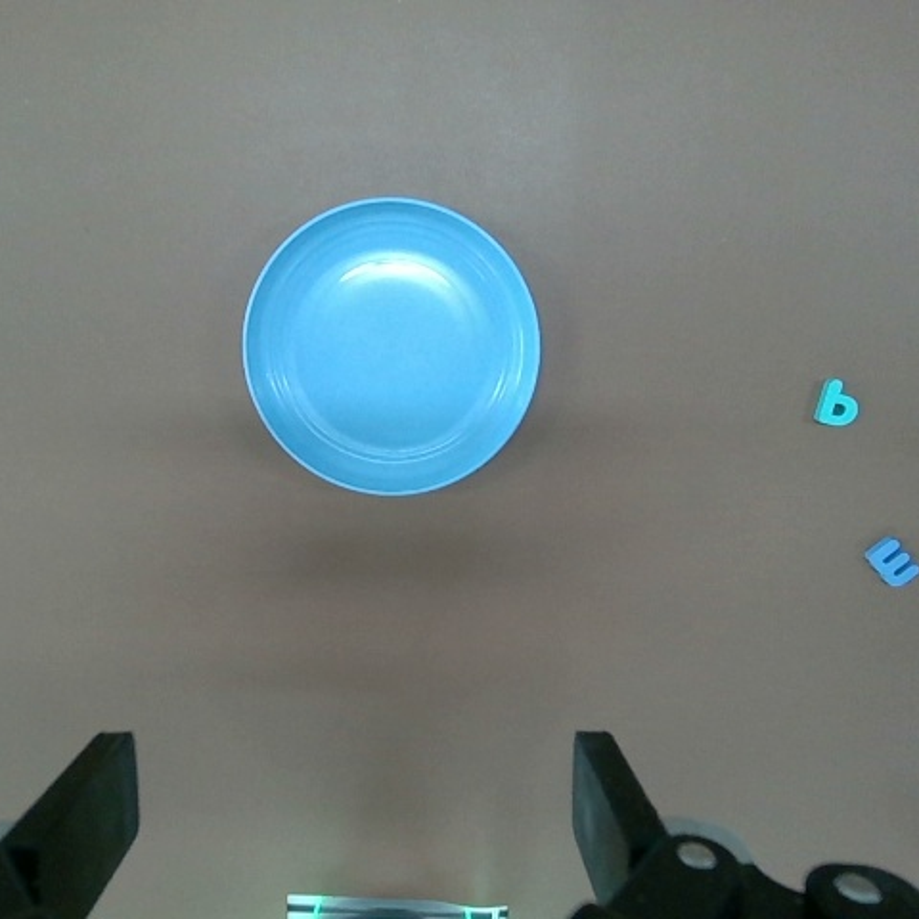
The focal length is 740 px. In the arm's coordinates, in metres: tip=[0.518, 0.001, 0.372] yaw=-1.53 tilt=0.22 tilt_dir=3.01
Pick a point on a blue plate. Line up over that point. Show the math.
Blue plate: at (391, 324)
Where the gripper would land: (408, 398)
Error right in the picture ≈ -0.010 m
Error up in the picture ≈ 0.051 m
Picture right, in the arm's axes = (cos(yaw), sin(yaw)) = (cos(-1.53), sin(-1.53)) = (0.041, -0.999)
Picture up, in the arm's axes = (-sin(yaw), cos(yaw)) = (0.999, 0.041)
Move = error right × picture right + error up × picture up = -0.010 × (0.041, -0.999) + 0.051 × (0.999, 0.041) = (0.051, 0.012) m
New position = tip + move = (0.518, 0.001) + (0.051, 0.012) = (0.569, 0.013) m
Distance to move = √(0.051² + 0.012²) = 0.052 m
Lined up before moving (within 0.02 m)? 0.052 ≥ 0.02, so no
